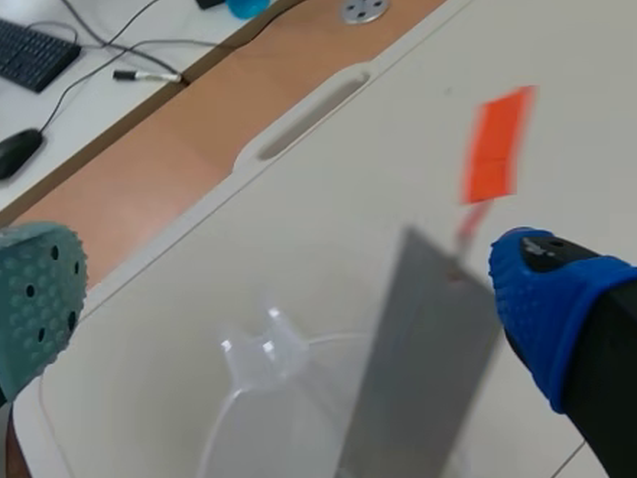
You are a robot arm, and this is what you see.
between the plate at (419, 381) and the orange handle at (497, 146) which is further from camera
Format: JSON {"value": "orange handle"}
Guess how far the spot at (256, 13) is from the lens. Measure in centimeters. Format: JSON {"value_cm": 91.4}
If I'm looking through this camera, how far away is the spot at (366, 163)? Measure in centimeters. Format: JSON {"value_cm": 36.9}
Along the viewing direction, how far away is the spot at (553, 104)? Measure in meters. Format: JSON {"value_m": 0.349}
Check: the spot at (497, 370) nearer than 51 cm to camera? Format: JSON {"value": true}
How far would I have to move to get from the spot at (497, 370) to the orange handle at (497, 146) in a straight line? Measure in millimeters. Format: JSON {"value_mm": 144}
